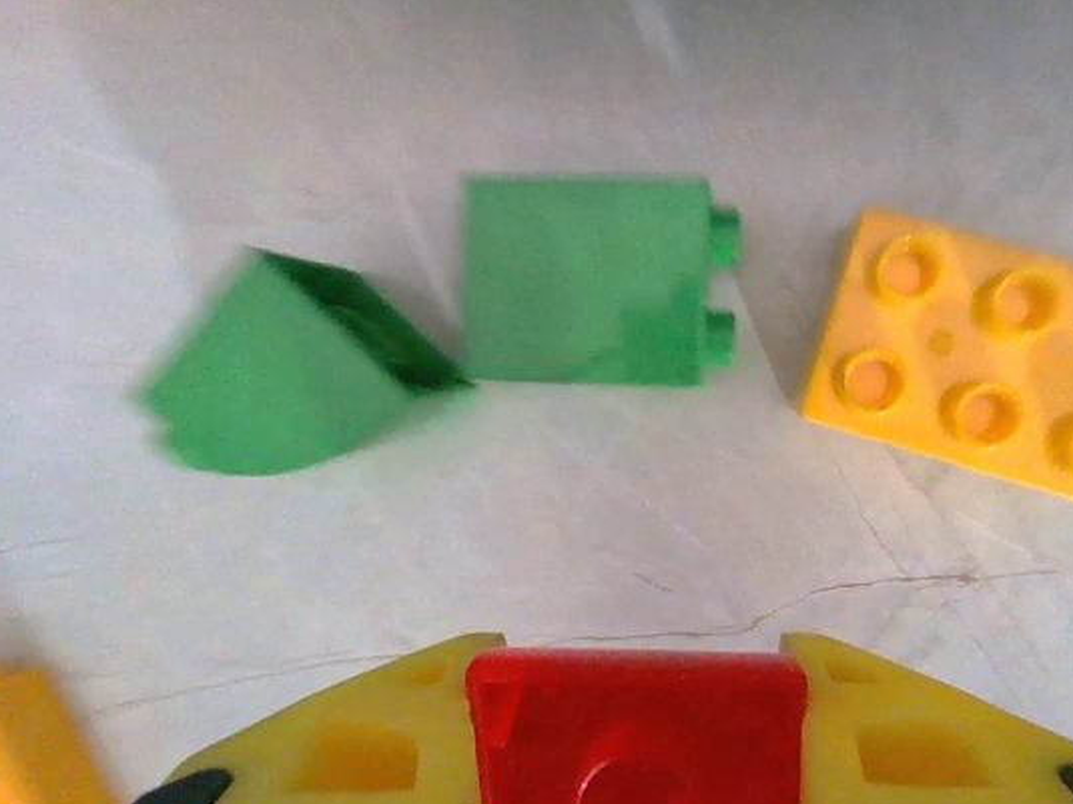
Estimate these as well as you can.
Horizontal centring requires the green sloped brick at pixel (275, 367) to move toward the right.
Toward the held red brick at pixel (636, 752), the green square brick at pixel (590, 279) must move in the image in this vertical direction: down.
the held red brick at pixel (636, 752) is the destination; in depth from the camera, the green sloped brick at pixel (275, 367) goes closer
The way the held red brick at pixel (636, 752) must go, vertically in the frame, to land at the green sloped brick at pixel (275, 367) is up.
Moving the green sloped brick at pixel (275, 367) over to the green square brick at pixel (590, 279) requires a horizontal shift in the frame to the right.
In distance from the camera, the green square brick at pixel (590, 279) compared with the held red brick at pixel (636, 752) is farther.
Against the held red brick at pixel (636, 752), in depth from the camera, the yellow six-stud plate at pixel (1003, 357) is farther.
